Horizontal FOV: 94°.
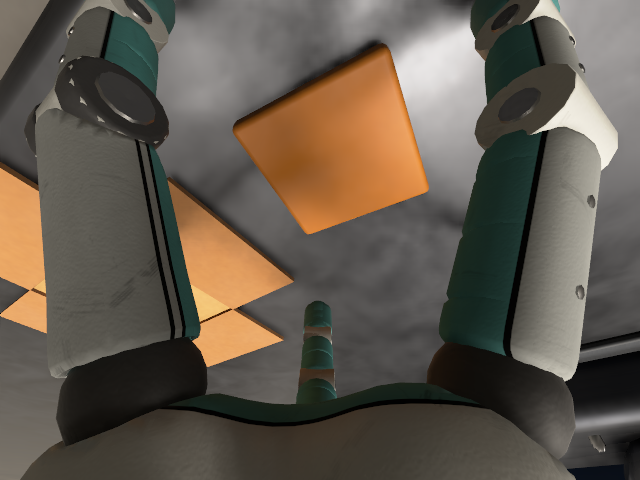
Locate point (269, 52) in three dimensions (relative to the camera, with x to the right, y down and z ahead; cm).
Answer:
(-1.9, -7.2, 11.5)

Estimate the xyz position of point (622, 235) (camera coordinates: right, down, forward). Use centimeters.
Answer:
(18.3, -0.3, 18.1)

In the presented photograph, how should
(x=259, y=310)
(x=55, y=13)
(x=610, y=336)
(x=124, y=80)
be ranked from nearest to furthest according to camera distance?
(x=124, y=80), (x=55, y=13), (x=259, y=310), (x=610, y=336)

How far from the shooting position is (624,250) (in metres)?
0.19

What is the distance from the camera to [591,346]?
0.893ft

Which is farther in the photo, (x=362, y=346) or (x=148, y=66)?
(x=362, y=346)

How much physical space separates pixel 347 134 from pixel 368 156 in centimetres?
1.4

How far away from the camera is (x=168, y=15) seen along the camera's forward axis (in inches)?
3.31

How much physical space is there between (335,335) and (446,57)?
0.22m

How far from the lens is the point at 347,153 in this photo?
13.3 centimetres

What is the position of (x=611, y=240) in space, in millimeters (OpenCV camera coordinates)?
(179, 0, 184)

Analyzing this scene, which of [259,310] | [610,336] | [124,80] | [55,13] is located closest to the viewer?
[124,80]

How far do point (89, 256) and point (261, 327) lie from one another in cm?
21.9

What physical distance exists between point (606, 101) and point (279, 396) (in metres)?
0.40

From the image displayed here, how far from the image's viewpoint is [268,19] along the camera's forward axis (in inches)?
4.23

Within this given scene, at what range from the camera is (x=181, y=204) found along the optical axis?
0.522ft

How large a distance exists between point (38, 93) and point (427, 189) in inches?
6.92

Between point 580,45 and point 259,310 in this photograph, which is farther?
point 259,310

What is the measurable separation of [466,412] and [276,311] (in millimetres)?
218

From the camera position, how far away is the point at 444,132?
13.7 cm

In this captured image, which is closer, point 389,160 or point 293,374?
point 389,160

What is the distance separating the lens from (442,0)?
0.340 ft

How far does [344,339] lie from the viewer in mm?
275
